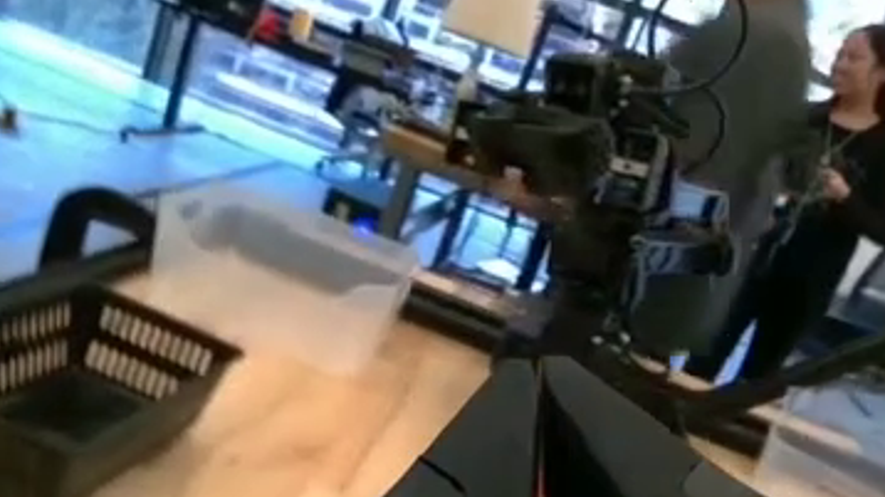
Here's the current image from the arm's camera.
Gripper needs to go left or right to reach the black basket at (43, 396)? Left.
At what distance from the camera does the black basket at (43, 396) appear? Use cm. 44.5 centimeters.
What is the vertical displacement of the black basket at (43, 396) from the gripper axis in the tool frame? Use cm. Down by 17.1 centimeters.
